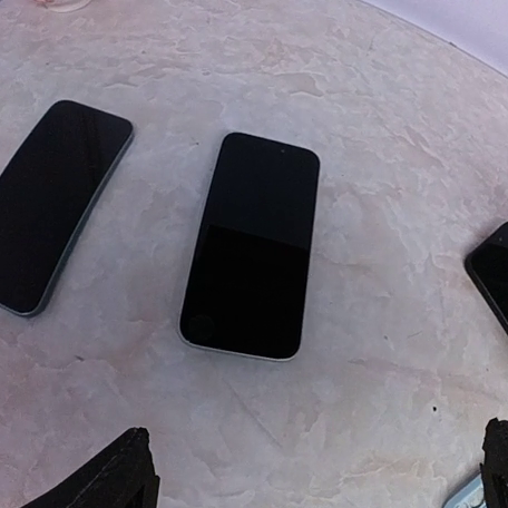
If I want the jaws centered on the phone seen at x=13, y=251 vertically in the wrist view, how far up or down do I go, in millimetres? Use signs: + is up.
10
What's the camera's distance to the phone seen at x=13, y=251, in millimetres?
181
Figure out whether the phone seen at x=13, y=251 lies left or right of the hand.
left
